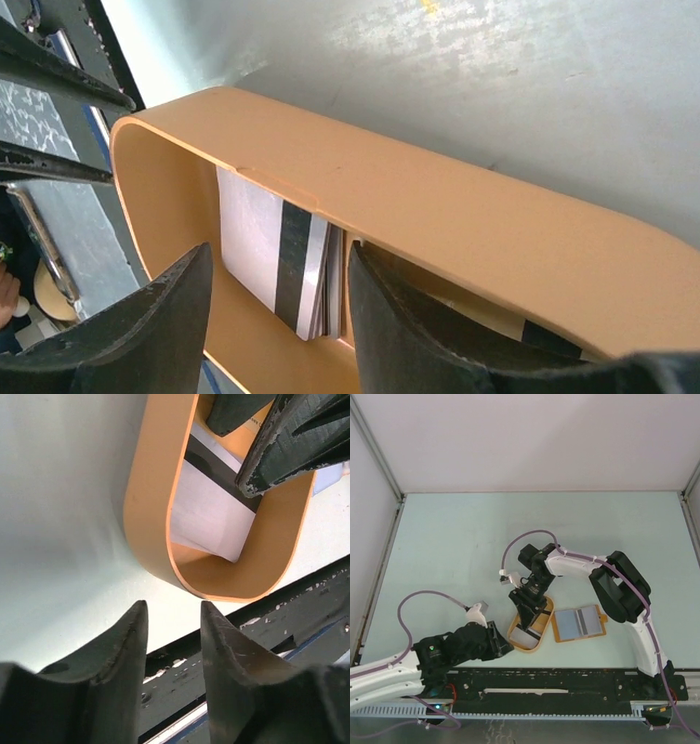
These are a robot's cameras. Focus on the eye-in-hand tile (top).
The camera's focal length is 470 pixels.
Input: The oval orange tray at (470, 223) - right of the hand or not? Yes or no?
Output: Yes.
